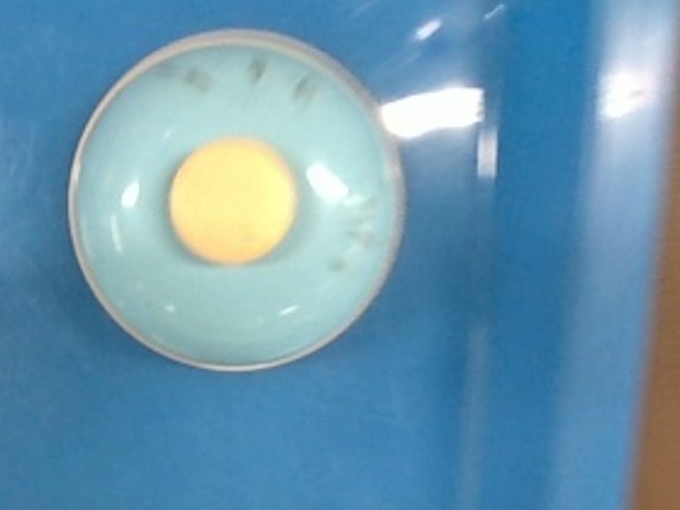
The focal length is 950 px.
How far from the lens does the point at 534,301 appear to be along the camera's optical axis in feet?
0.599

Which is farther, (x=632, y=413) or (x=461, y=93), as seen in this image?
(x=461, y=93)

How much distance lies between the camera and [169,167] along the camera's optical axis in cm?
15.6

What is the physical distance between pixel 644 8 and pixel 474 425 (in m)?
0.085

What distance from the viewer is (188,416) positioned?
0.643 feet

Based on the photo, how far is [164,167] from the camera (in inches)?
6.16

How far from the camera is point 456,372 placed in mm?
200

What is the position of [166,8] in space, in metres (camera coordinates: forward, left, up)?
(0.192, 0.035, 0.049)

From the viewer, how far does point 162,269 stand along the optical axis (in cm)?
15.7

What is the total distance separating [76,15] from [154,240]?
2.40 inches

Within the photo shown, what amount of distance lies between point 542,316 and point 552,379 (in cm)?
1.2

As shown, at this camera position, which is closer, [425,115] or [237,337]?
[237,337]

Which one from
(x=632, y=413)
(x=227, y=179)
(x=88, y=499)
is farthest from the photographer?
(x=88, y=499)

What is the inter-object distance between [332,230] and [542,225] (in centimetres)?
4.4

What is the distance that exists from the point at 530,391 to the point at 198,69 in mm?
85

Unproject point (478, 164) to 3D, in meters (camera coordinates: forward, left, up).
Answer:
(0.199, -0.028, 0.018)

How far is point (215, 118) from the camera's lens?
15.8 centimetres

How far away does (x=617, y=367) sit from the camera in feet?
0.567

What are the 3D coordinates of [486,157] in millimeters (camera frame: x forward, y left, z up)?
(199, -29, 19)

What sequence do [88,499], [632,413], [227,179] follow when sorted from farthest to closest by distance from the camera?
[88,499] → [632,413] → [227,179]

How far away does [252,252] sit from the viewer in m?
0.152

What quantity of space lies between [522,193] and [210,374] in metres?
0.072

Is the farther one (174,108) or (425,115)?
(425,115)
